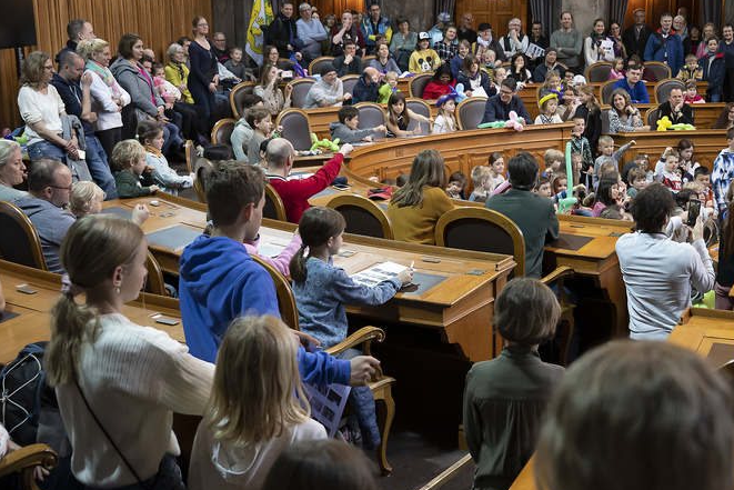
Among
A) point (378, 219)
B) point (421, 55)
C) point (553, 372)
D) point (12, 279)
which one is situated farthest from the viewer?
point (421, 55)

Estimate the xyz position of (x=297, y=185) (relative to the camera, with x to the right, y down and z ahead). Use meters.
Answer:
(-0.40, -0.35, 5.80)

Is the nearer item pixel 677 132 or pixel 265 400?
pixel 265 400

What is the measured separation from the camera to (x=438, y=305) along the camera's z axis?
421 cm

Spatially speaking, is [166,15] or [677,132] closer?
[677,132]

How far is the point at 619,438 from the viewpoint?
892 mm

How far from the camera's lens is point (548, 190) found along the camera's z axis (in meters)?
7.39

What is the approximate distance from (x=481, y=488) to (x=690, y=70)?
41.4 feet

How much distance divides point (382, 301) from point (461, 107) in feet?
25.2

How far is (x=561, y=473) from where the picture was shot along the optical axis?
0.94 meters

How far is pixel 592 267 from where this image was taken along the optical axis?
556 centimetres

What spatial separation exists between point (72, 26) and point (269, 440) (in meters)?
8.53

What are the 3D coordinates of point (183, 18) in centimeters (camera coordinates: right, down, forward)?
(-278, -348, 1570)

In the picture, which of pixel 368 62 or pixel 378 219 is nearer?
pixel 378 219

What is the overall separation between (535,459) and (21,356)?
100 inches

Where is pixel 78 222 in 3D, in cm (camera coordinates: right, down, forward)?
(-66, -5, 237)

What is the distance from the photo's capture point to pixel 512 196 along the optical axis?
5.46m

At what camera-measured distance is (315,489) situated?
1.46 meters

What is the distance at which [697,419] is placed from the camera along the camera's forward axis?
89 centimetres

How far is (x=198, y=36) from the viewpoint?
12.8 m

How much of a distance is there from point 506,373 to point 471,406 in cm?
15

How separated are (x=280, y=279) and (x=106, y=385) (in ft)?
4.20

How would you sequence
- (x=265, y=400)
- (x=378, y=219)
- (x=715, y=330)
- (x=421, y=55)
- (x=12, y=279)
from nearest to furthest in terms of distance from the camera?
(x=265, y=400) → (x=715, y=330) → (x=12, y=279) → (x=378, y=219) → (x=421, y=55)
